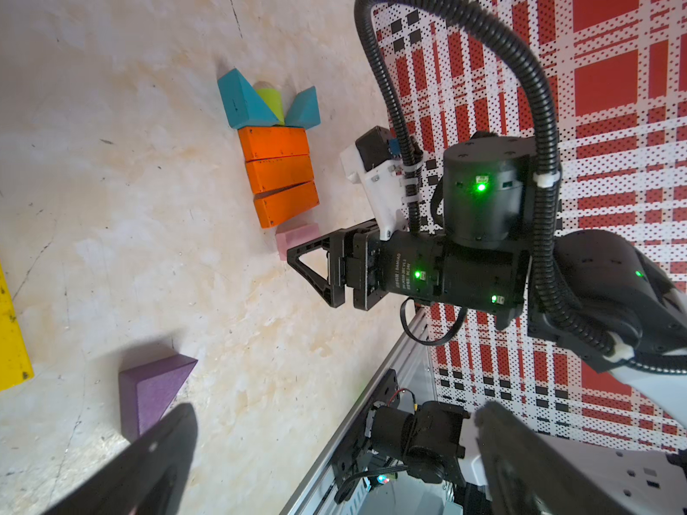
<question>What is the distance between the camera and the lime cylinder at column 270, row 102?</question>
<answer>Around 0.292 m.</answer>
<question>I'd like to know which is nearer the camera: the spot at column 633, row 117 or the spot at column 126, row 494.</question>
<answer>That's the spot at column 126, row 494.</answer>
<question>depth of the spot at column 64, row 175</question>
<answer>That's 0.171 m.</answer>
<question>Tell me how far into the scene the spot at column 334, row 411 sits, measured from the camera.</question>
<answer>I'd say 0.395 m.</answer>
